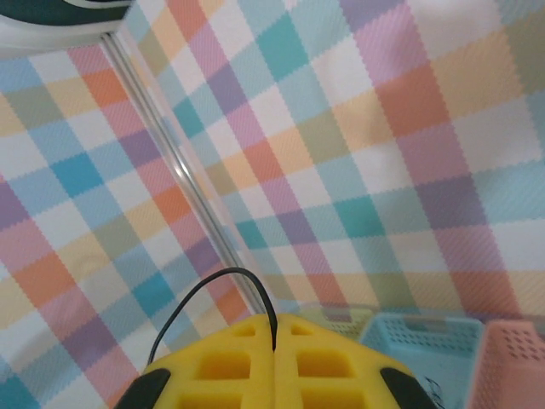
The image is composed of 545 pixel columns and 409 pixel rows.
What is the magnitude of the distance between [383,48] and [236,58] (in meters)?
0.302

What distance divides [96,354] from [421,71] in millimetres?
856

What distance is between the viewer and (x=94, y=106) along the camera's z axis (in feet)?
2.761

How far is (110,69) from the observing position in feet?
2.886

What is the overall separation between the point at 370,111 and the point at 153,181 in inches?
24.09

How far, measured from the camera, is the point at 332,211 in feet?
2.310

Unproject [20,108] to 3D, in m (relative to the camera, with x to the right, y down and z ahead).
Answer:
(-0.551, -0.215, 0.734)

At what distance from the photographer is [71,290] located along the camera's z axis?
74.4 centimetres

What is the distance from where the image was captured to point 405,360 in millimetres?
667

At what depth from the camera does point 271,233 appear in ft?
2.856

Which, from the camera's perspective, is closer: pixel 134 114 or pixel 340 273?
pixel 340 273

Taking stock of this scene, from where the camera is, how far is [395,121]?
1.745ft

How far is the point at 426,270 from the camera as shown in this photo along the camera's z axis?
2.055 ft

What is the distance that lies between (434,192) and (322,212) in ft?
0.783

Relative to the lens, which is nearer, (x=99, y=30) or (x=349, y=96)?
(x=349, y=96)

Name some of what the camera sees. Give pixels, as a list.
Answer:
- hair-thin black wire [230, 271]

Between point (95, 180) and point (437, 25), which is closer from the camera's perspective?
point (437, 25)

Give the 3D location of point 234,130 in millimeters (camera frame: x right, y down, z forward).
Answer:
(-78, -173, 772)
